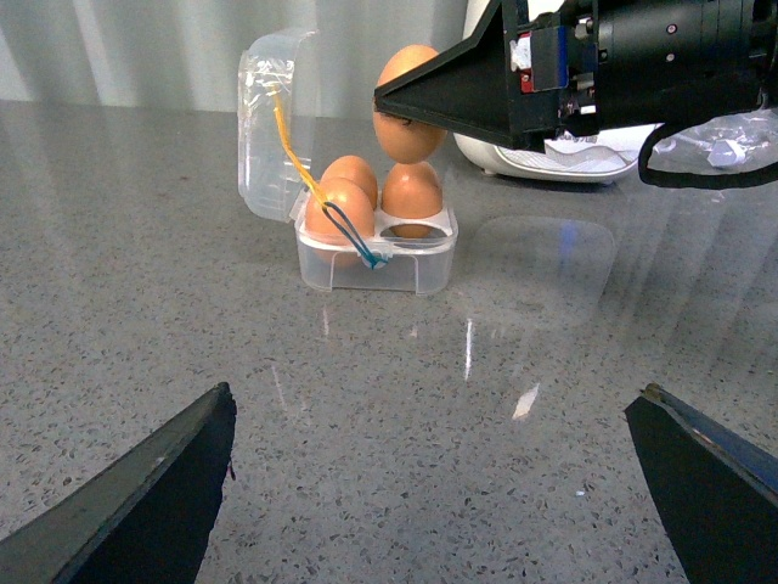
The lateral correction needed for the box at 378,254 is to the left.
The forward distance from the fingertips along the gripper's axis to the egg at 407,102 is 178 millimetres.
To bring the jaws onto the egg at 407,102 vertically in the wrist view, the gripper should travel 34 millimetres up.
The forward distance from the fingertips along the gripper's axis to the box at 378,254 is 177 millimetres.
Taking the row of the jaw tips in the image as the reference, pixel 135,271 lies above it.
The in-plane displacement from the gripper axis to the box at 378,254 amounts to 14 millimetres left and 48 millimetres down.
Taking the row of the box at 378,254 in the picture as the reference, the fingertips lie below it.
